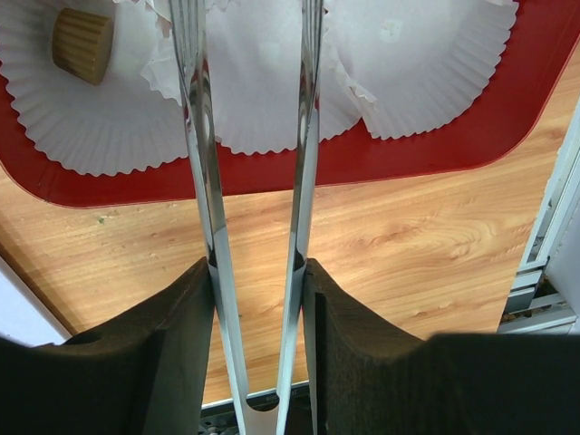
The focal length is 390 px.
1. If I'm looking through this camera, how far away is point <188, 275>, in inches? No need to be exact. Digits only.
5
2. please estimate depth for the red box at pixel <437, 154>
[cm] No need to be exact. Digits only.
16
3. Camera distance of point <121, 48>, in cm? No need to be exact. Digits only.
15
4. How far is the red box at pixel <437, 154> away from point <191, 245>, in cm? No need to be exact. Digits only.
15
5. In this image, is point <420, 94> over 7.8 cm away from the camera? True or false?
True
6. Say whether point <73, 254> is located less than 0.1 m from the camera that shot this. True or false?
False
